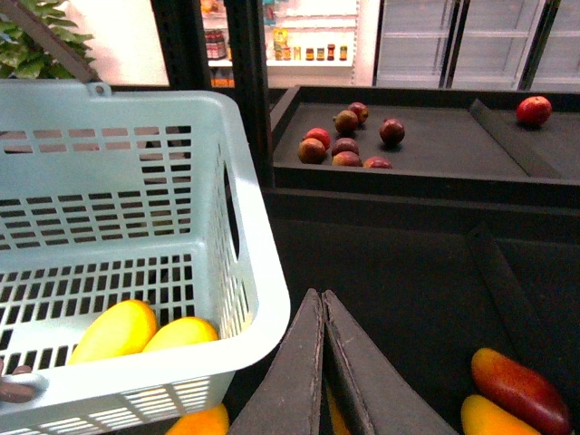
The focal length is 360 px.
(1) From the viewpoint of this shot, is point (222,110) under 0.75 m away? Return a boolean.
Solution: true
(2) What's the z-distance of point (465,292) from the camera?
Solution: 630 mm.
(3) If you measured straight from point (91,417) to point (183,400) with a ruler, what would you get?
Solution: 72 mm
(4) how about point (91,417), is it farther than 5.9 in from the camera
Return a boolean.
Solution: true
